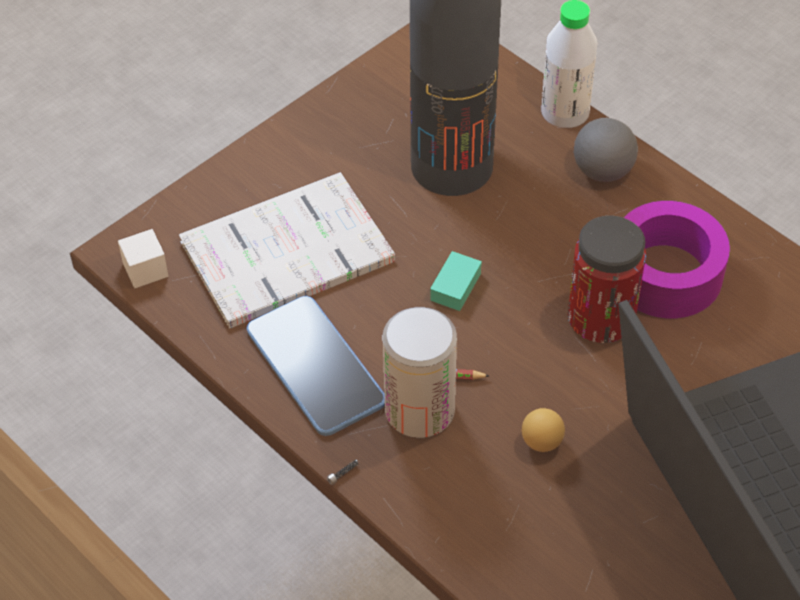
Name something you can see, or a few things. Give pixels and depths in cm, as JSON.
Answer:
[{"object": "ball", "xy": [605, 149], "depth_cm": 167.1}, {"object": "jar", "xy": [605, 276], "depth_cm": 150.8}]

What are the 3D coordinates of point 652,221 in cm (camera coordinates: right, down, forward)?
(25.3, -7.9, 163.3)

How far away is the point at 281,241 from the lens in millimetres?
1660

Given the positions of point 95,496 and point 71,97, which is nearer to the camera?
point 95,496

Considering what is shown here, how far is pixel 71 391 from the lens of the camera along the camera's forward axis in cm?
243.1

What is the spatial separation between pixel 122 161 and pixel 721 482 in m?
1.638

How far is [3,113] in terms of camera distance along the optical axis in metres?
2.789

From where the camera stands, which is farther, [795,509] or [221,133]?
[221,133]

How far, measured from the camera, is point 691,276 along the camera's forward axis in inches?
62.22

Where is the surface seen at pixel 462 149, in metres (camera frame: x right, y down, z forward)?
(0.064, -0.153, 1.657)

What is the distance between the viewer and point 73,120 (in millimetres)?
2777

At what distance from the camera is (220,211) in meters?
1.702

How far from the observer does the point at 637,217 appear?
1628mm

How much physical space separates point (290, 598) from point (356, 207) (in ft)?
2.413

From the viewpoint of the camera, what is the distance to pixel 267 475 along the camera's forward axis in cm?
233.7

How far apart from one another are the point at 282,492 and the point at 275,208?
732 mm

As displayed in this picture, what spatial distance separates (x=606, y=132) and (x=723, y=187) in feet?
3.417

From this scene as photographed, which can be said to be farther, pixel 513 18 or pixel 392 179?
pixel 513 18
